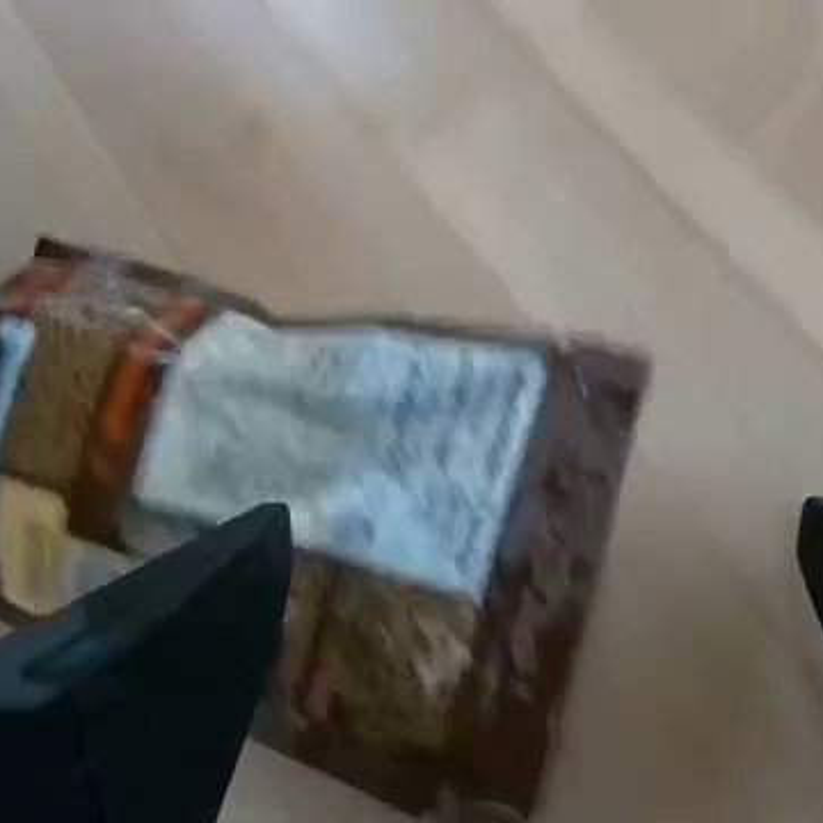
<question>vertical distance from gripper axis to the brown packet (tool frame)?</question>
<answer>down: 0.03 meters</answer>
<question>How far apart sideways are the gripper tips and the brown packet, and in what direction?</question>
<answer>left: 0.02 meters</answer>
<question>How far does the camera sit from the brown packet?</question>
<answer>approximately 0.12 meters</answer>
